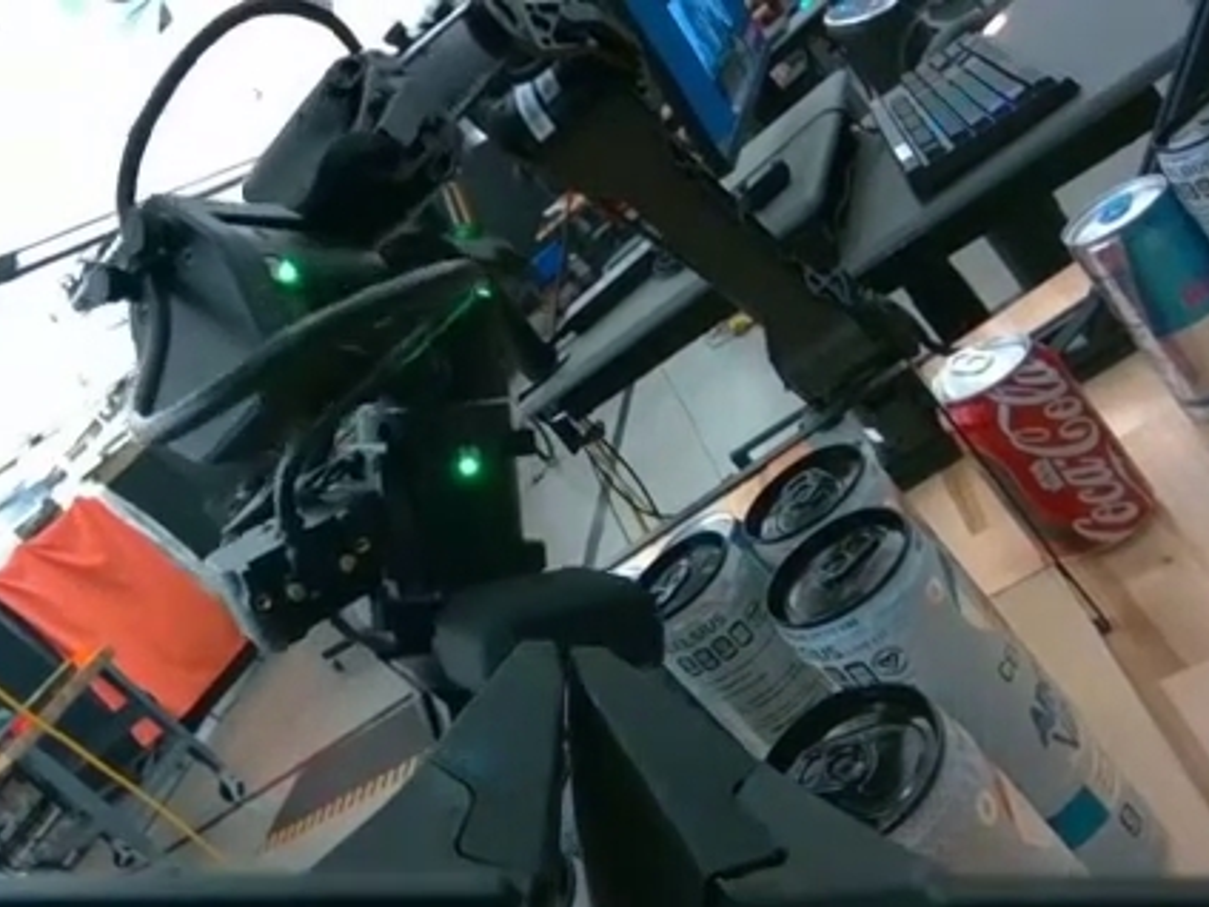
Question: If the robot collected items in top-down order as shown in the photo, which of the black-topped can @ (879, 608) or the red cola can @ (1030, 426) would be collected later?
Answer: The black-topped can.

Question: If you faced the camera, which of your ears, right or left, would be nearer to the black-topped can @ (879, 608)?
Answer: Left.

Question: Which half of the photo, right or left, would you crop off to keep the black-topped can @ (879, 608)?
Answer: Left.

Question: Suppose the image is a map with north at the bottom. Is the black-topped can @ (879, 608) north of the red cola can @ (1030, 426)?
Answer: Yes.

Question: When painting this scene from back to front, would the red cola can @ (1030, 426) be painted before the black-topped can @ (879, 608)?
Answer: Yes.

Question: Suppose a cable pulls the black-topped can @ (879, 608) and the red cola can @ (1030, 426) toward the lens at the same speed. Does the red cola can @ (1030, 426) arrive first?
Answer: No.

